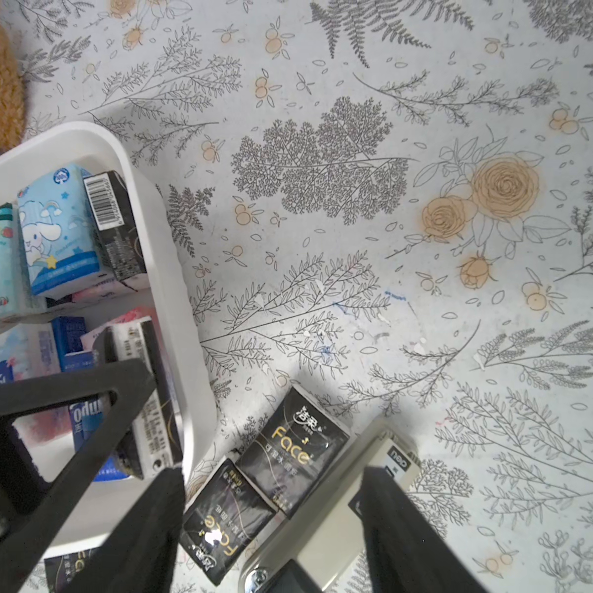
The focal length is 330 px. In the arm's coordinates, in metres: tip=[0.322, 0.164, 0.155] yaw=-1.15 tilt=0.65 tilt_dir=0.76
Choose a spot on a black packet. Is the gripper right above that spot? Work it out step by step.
Black packet: at (291, 453)
Spot straight below the gripper: (319, 412)
Offset right in the image: about -0.017 m
Offset up in the image: about -0.024 m
Image right, in the arm's axes = (cos(yaw), sin(yaw)) = (cos(-1.15), sin(-1.15)) = (0.408, -0.913)
Image up, in the arm's axes = (-sin(yaw), cos(yaw)) = (0.913, 0.408)
Move = offset right * image right + offset up * image up = -0.017 * (0.408, -0.913) + (-0.024) * (0.913, 0.408) = (-0.029, 0.006) m
Target = tip + move = (0.322, 0.164) + (-0.029, 0.006) = (0.293, 0.170) m
Distance to move = sqrt((-0.029)^2 + 0.006^2) = 0.030 m
Lined up (within 0.02 m)? 0.030 >= 0.02, so no
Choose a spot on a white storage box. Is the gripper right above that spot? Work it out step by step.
White storage box: at (80, 143)
Spot straight below the gripper: (319, 412)
Offset right in the image: about -0.156 m
Offset up in the image: about 0.165 m
Image right, in the arm's axes = (cos(yaw), sin(yaw)) = (cos(-1.15), sin(-1.15)) = (0.408, -0.913)
Image up, in the arm's axes = (-sin(yaw), cos(yaw)) = (0.913, 0.408)
Move = offset right * image right + offset up * image up = -0.156 * (0.408, -0.913) + 0.165 * (0.913, 0.408) = (0.087, 0.210) m
Target = tip + move = (0.322, 0.164) + (0.087, 0.210) = (0.409, 0.374) m
Distance to move = sqrt(0.087^2 + 0.210^2) = 0.227 m
Lined up (within 0.02 m)? 0.227 >= 0.02, so no
